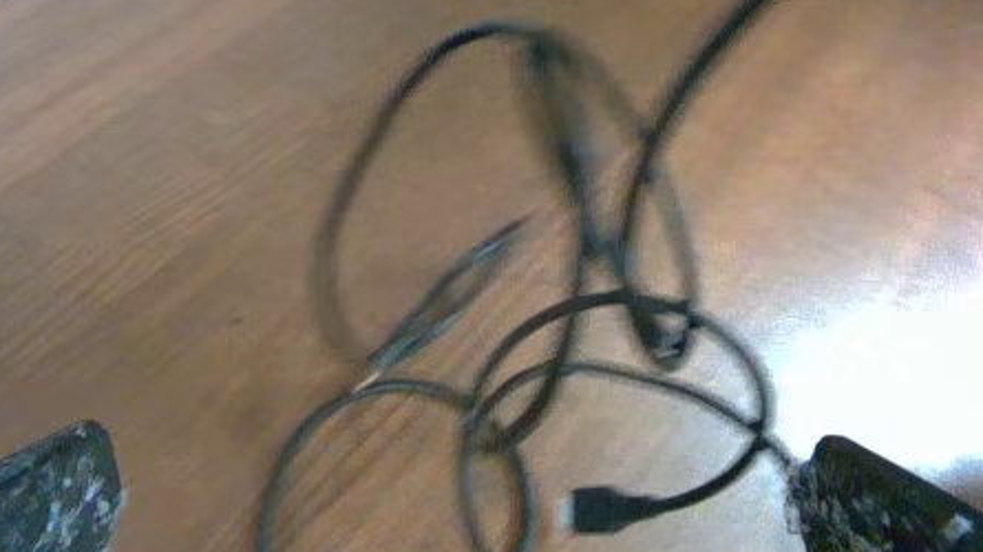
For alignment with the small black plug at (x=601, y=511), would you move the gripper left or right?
Right
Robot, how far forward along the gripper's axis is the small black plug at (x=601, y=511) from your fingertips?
0.184 m
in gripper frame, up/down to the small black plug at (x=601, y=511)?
Down: 0.217 m
